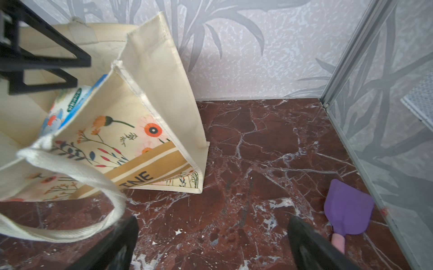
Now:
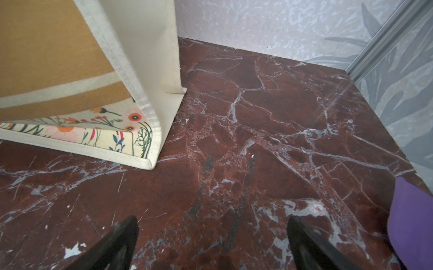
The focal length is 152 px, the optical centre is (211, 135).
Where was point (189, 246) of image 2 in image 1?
[224, 226]
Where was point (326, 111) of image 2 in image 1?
[299, 138]
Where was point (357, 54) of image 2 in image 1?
[325, 84]
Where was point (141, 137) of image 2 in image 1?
[192, 177]
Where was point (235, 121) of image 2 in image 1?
[240, 157]
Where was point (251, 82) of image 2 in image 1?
[248, 127]
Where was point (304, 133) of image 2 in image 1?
[283, 157]
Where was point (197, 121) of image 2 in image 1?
[218, 162]
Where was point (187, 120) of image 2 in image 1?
[213, 162]
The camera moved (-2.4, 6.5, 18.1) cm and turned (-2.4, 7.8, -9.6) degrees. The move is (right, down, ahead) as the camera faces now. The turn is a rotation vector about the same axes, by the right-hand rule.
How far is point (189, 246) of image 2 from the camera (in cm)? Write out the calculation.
Same point in image 1: (224, 226)
Lens distortion: small, but non-square pixels can throw off triangulation
Estimated depth ≈ 13.8 cm
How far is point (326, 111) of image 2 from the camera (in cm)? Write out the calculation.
Same point in image 1: (299, 138)
Lens distortion: small
Corrected for the turn = (299, 138) rotated by (2.4, -7.8, 9.6) degrees = (272, 144)
Shift in x = 272 − 326 = -54 px
Pixels from centre = 272 − 211 = 61 px
Depth = (focal length × move right − pixels from centre × move ahead) / shift = (152 × (-2.4) − 61 × 18.1) / (-54) = (-364.8 − 1104.1) / (-54) = -1468.9 / (-54) = 27.2 cm
